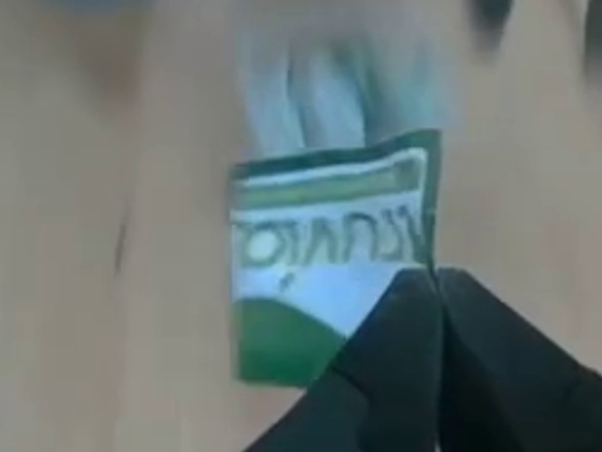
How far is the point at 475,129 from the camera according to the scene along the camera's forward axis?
0.400 metres

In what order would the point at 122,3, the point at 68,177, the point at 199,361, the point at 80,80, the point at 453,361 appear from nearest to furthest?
the point at 453,361 → the point at 199,361 → the point at 68,177 → the point at 80,80 → the point at 122,3

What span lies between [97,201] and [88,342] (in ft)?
0.213

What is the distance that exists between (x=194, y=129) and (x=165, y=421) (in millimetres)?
139

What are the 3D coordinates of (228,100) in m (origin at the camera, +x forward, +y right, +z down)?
(0.383, -0.035, -0.062)

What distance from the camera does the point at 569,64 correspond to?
0.437 metres

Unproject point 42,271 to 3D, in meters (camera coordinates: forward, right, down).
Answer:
(0.323, -0.104, 0.018)

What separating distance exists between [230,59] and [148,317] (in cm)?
14.7

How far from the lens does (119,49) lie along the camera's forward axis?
0.389 metres

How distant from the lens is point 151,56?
1.280 feet

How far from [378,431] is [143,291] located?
0.885ft

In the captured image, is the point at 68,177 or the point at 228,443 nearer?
the point at 228,443

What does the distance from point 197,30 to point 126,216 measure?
0.117m

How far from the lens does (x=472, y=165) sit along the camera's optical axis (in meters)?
0.387

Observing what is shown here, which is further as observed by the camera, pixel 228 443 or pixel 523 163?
pixel 523 163

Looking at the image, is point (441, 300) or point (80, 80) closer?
point (441, 300)

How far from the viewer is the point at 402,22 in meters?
0.432

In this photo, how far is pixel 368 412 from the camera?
0.067 meters

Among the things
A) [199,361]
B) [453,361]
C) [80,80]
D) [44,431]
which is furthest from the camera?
[80,80]

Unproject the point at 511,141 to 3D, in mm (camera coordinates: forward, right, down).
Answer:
(399, 109, -44)

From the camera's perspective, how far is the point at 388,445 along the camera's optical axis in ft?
0.203

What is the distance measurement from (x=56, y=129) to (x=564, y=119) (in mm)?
258

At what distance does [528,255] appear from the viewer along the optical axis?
0.364m
